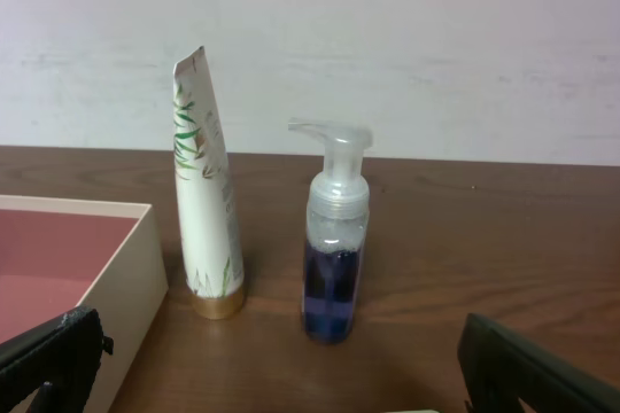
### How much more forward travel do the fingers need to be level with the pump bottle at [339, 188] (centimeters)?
15.9 centimeters

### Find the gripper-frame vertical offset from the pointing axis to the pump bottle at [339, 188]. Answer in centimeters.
2.2 centimeters down

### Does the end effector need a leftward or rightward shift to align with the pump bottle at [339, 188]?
right

